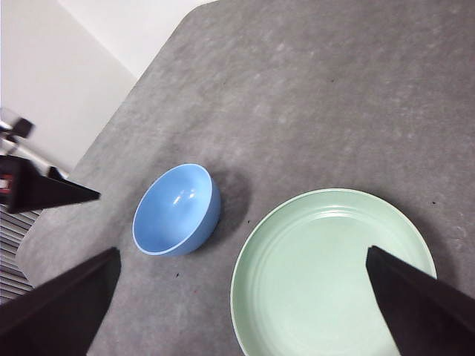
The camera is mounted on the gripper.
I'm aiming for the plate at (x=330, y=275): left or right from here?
My answer: right.
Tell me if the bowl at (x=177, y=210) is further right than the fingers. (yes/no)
No.
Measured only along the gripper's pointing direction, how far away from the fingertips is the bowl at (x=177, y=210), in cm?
34.6 centimeters ahead.
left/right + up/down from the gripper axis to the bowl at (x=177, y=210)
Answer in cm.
Move the gripper 10.0 centimeters left and 15.6 centimeters down.
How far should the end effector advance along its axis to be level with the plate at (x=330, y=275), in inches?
6.9 inches in the pointing direction.
